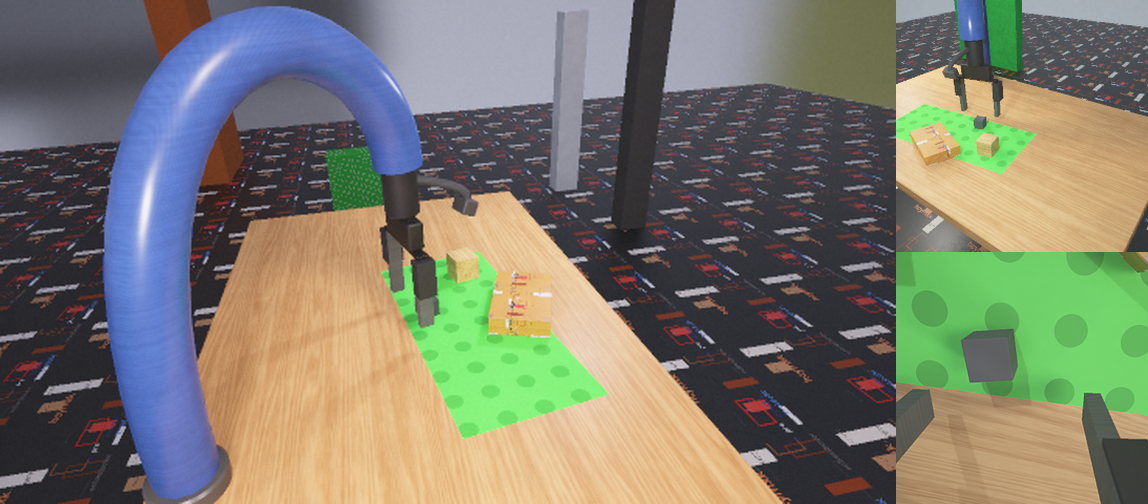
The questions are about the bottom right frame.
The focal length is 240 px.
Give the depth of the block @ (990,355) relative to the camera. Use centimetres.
16.3

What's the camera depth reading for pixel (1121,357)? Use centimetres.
18.4

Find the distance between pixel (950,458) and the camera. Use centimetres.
24.1

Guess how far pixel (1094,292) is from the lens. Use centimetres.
16.8

